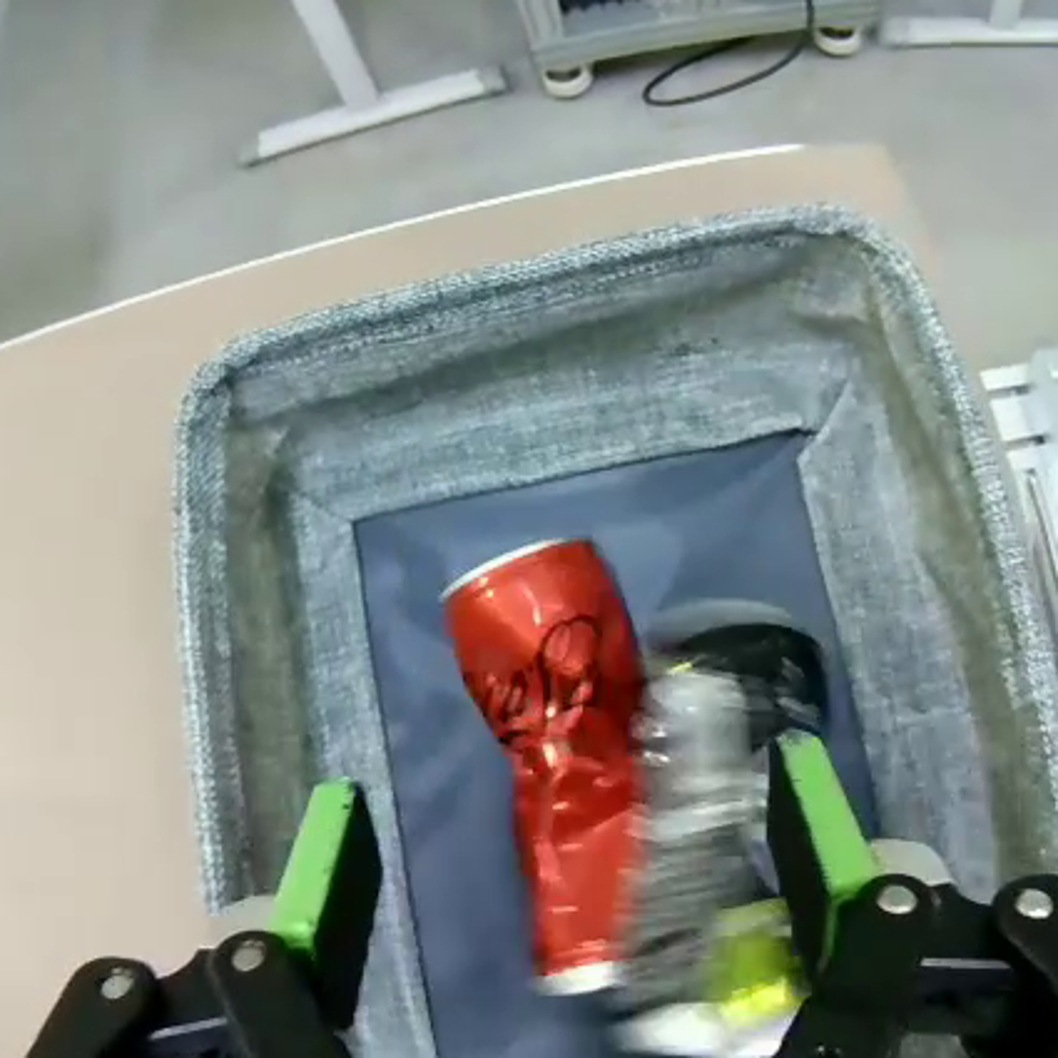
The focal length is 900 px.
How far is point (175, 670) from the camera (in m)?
0.337
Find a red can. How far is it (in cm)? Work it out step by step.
Position in the image: (541, 628)
Edge pixels: (520, 548), (617, 926)
Apparent size = √((617 − 520)² + (926 − 548)²) = 390 px
Physical size ≈ 10.3 cm
Distance = focal length × physical size / apparent size = 900 × 10.3 / 390 = 23.8 cm
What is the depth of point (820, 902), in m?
0.097
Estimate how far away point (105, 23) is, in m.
1.683
